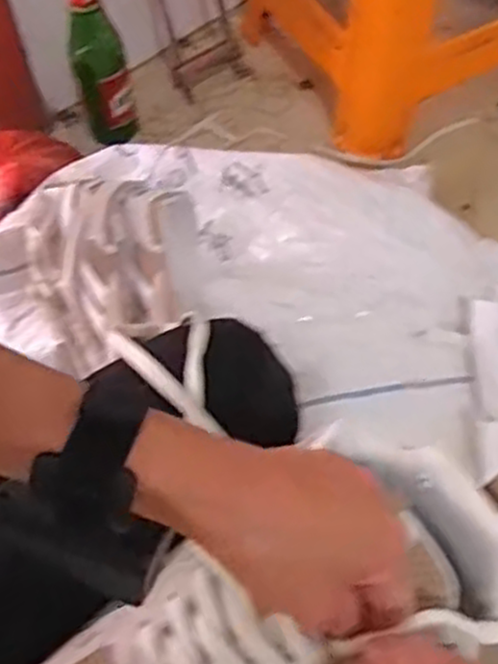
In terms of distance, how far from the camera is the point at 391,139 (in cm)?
95.2

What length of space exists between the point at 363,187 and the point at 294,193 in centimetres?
7.7

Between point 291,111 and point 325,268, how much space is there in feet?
1.149

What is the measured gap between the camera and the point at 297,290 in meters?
0.773

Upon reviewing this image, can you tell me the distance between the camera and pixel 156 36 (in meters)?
1.175

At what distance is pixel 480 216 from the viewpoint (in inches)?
36.97

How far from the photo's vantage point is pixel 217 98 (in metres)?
1.027

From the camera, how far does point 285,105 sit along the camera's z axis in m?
1.029

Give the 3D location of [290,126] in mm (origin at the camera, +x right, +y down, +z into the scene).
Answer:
(60, -294, 1027)

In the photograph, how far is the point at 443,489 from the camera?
0.395 m

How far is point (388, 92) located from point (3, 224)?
0.483 meters

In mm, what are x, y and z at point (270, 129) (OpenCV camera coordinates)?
(31, -292, 1035)

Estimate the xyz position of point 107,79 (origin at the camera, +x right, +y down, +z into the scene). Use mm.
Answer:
(-173, -313, 887)

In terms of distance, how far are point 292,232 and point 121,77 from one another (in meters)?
0.301

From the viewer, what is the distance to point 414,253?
816mm

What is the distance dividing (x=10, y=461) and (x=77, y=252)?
1.382 feet

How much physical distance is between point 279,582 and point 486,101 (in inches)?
36.93

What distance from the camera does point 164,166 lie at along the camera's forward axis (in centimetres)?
82.9
